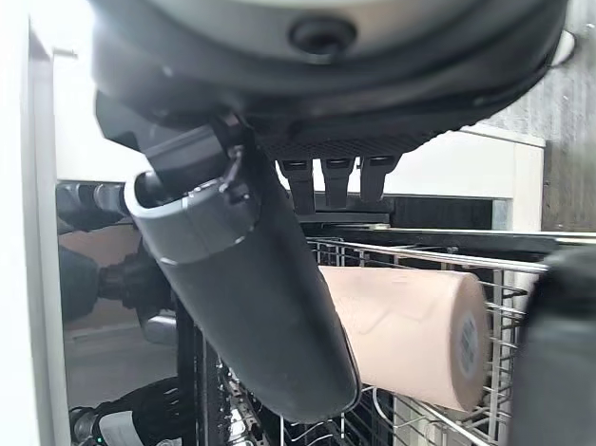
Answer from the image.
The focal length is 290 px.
### Need the closer of the spot at (99, 413) and the spot at (513, 9) to the camera.
spot at (513, 9)

### What's the z-distance of the spot at (544, 361) from the camera? Give it in mm. Digits only.
79

### the spot at (146, 98) or the spot at (293, 394) nearer to camera
spot at (146, 98)

### depth from camera for the spot at (447, 90)
Give it in mm. Digits only.
50

### Let me know the depth of the spot at (586, 331). Give it in mm. Digits only.
75

### Give me the direct distance from the spot at (146, 98) to the spot at (447, 90). Give it in mm. Digits only.
51

